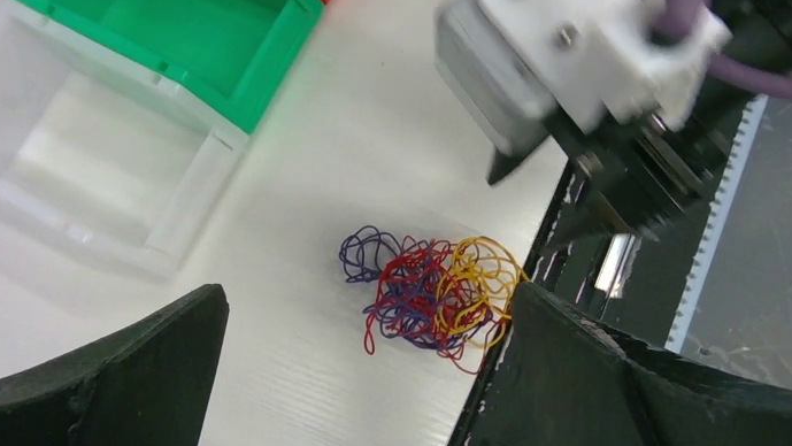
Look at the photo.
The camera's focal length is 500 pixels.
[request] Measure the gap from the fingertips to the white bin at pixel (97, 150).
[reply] 34.2 cm.
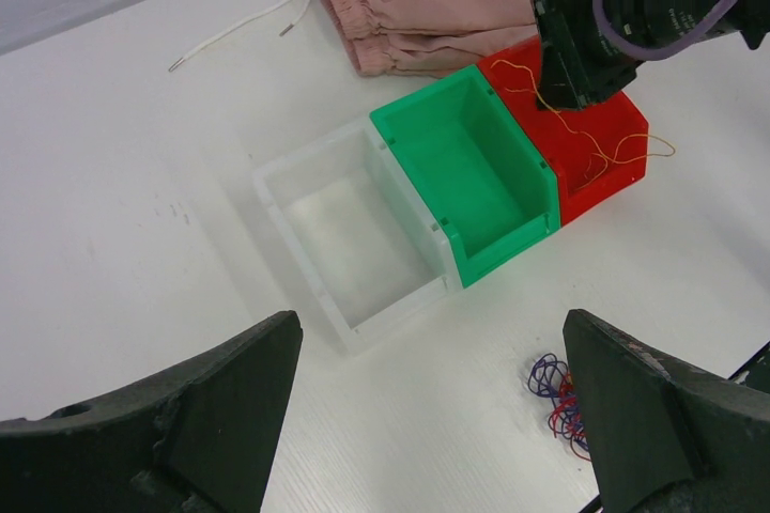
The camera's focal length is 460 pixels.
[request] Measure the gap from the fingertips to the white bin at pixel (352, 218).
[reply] 34.1 cm.
